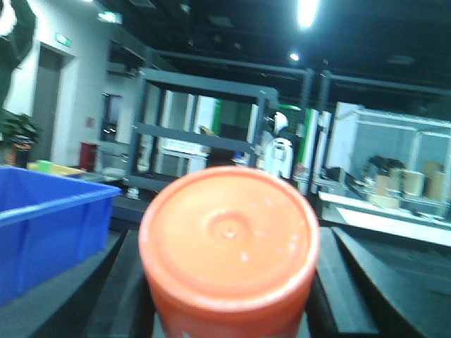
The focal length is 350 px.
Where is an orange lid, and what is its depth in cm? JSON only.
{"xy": [229, 235], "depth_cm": 9.0}
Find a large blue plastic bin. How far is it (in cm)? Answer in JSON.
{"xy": [55, 217], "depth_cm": 72.2}
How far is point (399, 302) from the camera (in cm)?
7.2
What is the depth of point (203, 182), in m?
0.10
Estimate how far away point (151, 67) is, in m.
2.06
